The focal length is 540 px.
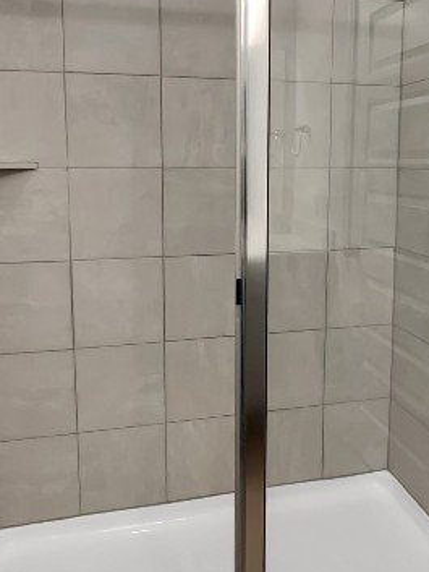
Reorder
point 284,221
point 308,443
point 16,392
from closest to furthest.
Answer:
1. point 284,221
2. point 308,443
3. point 16,392

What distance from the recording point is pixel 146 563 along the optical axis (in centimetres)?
164

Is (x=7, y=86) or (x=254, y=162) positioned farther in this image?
(x=7, y=86)

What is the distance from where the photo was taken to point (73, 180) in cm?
153

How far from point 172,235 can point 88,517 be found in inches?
35.8

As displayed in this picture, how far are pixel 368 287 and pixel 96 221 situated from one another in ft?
2.59

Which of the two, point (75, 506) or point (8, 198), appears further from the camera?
point (75, 506)

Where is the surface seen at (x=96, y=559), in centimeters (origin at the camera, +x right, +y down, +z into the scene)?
(-33, 76, 166)

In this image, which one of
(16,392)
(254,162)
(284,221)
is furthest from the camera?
(16,392)

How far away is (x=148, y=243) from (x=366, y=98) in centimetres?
75

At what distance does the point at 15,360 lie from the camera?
1620 mm

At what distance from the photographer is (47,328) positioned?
162 cm

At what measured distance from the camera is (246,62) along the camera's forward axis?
82cm

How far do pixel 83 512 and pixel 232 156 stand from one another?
1.19 meters

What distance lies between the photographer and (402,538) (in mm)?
1550

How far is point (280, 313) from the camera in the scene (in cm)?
115

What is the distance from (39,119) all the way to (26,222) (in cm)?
29

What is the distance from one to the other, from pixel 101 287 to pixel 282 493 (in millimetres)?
751

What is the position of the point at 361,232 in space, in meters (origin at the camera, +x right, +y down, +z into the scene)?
(0.38, -0.14, 1.36)

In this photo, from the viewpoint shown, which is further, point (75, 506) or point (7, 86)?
point (75, 506)

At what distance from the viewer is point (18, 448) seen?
5.55 feet

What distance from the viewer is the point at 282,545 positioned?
1.33 meters

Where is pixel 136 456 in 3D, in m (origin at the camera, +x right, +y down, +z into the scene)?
(-0.24, 0.52, 1.78)
